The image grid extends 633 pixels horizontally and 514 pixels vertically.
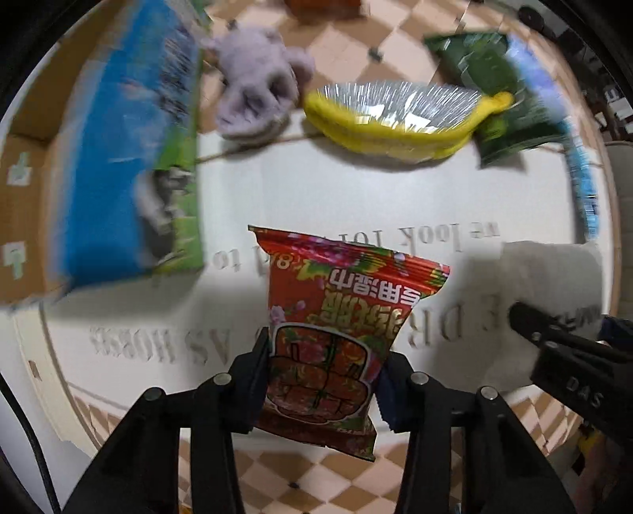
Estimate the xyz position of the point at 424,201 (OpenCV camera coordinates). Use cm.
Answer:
(7.2, -4.6, 15.1)

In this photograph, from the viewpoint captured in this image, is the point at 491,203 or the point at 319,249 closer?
the point at 319,249

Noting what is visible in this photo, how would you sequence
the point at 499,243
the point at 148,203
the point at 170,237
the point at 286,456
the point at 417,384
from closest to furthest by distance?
1. the point at 417,384
2. the point at 148,203
3. the point at 170,237
4. the point at 499,243
5. the point at 286,456

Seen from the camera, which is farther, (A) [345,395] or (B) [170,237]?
(B) [170,237]

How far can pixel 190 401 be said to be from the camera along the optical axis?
0.064 metres

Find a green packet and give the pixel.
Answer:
(521, 122)

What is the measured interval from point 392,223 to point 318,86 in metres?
0.120

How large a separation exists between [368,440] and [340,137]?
169 mm

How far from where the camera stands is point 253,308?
0.537ft

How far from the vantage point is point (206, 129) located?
0.154m

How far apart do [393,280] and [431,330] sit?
105mm

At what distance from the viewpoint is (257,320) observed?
0.164 m

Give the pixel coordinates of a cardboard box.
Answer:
(23, 189)

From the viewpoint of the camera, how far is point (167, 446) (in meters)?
0.047

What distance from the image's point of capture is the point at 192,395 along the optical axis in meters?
0.067

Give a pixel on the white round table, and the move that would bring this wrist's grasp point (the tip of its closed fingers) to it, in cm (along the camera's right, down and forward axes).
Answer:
[316, 189], offset (-0.1, -8.7, 2.4)

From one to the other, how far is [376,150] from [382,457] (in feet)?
0.832

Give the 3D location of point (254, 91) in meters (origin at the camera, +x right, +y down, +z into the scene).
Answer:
(-0.040, -0.113, 0.120)

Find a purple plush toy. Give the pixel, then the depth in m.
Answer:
[257, 94], 0.122 m

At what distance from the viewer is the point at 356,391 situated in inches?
3.37

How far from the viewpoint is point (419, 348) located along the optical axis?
158 millimetres

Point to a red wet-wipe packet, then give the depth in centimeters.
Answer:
(340,316), 8.2 centimeters
